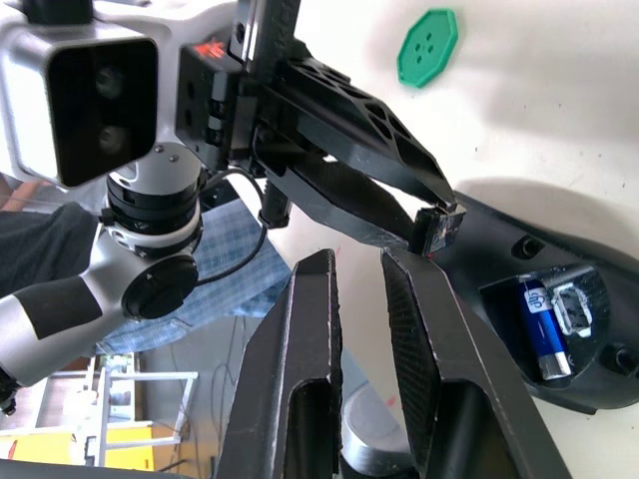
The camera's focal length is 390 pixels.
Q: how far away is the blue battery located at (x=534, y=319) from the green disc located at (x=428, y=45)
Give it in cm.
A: 16.8 cm
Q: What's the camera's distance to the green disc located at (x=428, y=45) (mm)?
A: 228 mm
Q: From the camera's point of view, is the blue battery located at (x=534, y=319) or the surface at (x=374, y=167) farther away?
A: the blue battery located at (x=534, y=319)
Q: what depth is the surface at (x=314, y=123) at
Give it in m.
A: 0.115 m
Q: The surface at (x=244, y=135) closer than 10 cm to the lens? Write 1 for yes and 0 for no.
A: 0
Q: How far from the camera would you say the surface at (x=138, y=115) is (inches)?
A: 4.9 in
